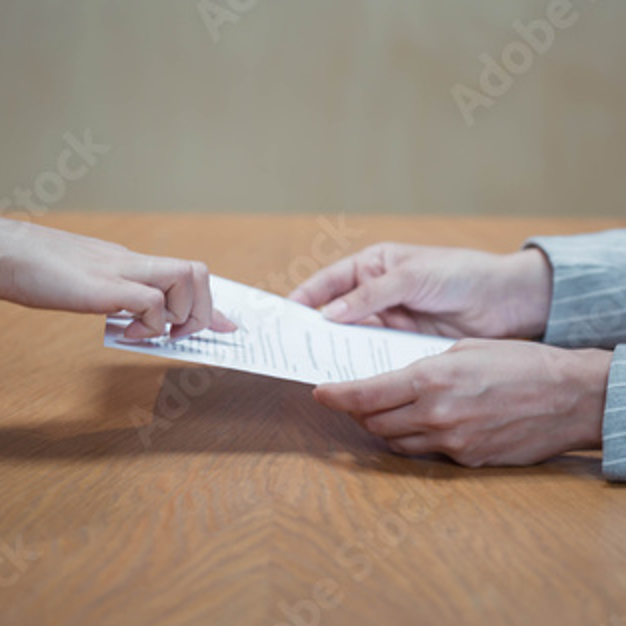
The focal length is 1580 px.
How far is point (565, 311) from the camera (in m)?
1.093
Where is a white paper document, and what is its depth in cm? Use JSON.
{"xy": [287, 341], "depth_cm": 94.5}
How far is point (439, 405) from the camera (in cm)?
85.0
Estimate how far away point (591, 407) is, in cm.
87.0
